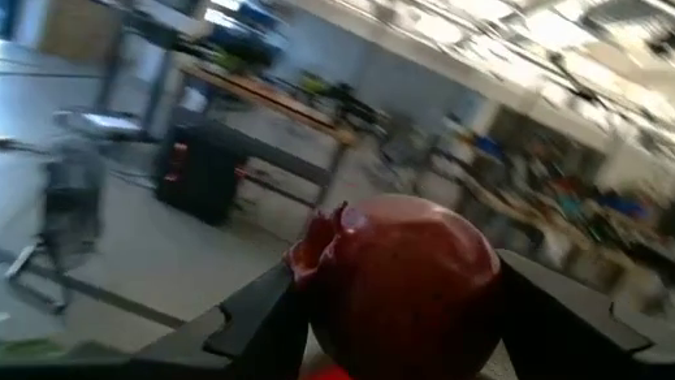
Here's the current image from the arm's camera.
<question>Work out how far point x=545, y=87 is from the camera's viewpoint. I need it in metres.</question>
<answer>3.520</answer>
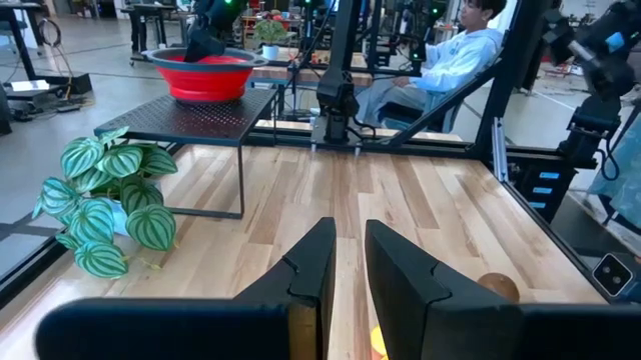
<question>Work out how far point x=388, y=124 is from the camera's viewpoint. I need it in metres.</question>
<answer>2.293</answer>
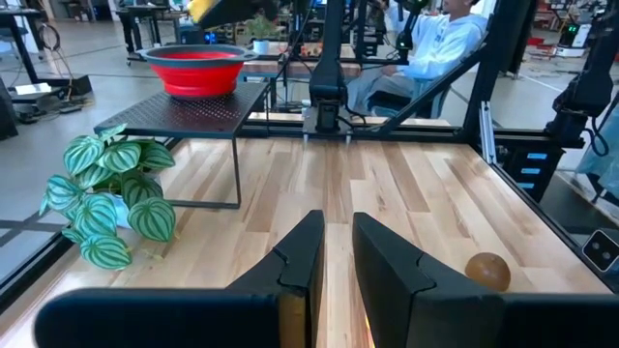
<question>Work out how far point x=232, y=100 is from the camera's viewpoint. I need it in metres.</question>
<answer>0.611</answer>
